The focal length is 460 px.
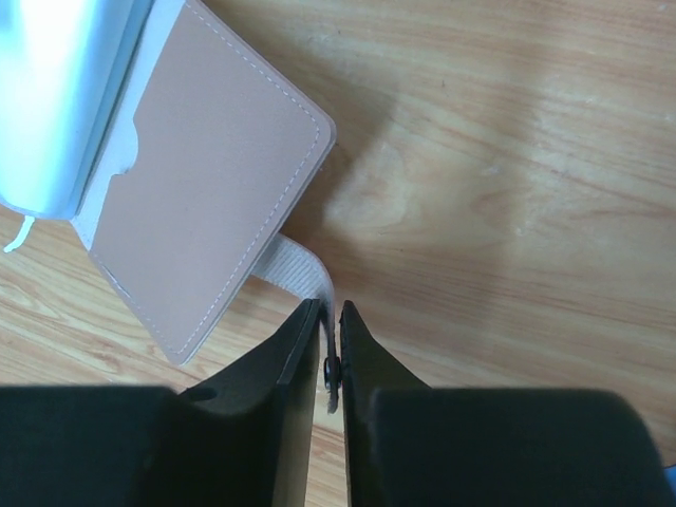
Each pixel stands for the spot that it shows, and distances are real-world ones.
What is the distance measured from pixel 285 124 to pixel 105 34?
0.217 feet

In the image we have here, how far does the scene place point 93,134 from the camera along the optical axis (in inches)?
6.05

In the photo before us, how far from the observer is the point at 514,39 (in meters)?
0.117

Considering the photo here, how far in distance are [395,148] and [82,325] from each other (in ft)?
0.537

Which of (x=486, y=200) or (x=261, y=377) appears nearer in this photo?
(x=261, y=377)

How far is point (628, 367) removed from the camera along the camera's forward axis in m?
0.139

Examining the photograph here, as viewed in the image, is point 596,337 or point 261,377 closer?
point 261,377

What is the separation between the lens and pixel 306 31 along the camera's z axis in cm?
13.1

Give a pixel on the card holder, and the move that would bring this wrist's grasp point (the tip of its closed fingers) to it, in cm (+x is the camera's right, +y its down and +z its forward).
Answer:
(209, 201), offset (-3.5, -3.4, -1.4)

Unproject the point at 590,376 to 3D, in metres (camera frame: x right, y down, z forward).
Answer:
(0.081, 0.039, 0.144)

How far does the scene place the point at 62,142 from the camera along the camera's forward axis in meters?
0.151

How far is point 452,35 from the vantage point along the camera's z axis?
4.74 inches

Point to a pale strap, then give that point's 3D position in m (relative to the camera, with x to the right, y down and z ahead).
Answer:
(298, 269), at (-0.013, 0.005, 0.151)

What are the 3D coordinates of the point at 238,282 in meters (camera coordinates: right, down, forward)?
(-0.030, 0.009, 0.137)

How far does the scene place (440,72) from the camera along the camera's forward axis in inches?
4.91

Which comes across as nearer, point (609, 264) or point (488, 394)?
point (488, 394)

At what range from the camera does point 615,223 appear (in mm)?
125

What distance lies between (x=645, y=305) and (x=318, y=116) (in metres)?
0.109
